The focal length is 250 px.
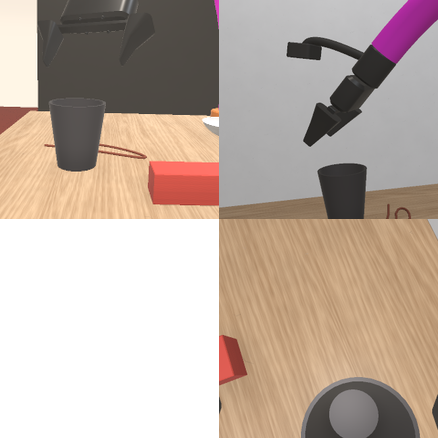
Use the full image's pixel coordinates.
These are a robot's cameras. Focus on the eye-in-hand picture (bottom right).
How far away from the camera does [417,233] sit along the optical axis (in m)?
0.293

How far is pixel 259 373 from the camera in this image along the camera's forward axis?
0.276m

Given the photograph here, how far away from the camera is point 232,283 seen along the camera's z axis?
0.971ft

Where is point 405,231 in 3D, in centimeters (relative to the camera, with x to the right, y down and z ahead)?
(9.1, -11.5, 29.5)

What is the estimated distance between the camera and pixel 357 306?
28.3cm

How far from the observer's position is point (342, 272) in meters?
0.291

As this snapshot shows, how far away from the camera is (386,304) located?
28.1 cm

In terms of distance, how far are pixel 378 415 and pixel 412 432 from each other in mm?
84

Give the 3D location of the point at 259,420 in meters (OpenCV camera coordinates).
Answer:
(-0.074, 0.100, 0.268)

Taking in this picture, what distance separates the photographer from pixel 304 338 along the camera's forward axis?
11.03 inches

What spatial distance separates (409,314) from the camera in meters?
0.278
